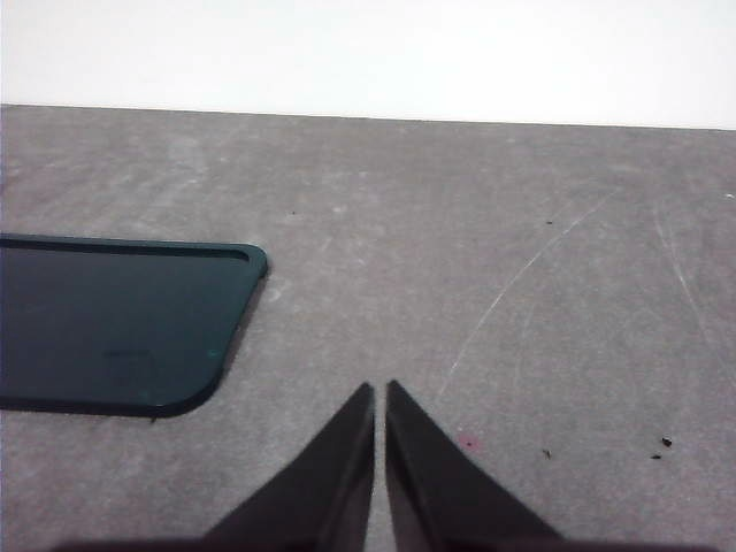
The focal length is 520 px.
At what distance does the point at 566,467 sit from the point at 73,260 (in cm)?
35.2

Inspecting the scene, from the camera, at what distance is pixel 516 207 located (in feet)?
1.557

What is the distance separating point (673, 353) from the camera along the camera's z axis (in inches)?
12.36

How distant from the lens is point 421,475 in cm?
8.1

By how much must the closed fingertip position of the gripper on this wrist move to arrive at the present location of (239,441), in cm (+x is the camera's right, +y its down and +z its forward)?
(-6.8, 5.1, 13.0)

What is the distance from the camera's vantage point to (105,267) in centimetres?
37.2

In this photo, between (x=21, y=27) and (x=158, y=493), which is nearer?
(x=158, y=493)

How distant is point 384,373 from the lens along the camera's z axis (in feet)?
0.963

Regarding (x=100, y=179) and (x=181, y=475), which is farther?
(x=100, y=179)

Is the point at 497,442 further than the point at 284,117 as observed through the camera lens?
No

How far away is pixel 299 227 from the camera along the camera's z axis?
1.428 ft

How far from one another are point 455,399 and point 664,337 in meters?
0.148

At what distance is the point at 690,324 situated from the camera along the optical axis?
337 millimetres

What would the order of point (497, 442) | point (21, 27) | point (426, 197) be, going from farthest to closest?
point (21, 27), point (426, 197), point (497, 442)

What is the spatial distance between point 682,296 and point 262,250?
306 mm

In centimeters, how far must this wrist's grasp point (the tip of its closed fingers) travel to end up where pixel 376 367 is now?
17.6

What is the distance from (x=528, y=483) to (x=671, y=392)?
0.110m

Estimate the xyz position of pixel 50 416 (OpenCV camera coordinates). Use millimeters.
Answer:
(-165, 72, 262)

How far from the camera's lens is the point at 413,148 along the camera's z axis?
59.6cm

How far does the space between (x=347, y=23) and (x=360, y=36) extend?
2.0 cm

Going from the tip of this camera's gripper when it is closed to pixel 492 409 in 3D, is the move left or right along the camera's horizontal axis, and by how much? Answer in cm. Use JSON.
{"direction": "right", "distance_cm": 6.0}

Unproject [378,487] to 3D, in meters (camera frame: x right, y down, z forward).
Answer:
(0.001, 0.095, 0.233)

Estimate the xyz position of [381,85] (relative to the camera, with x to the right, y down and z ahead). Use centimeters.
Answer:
(0.5, -23.9, 65.8)

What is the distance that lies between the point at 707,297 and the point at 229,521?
0.387m

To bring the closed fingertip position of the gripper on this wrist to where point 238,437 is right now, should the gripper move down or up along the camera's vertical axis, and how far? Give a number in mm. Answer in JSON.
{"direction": "down", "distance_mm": 50}

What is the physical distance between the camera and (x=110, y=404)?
10.32 inches

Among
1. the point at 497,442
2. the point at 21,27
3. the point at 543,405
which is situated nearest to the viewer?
the point at 497,442
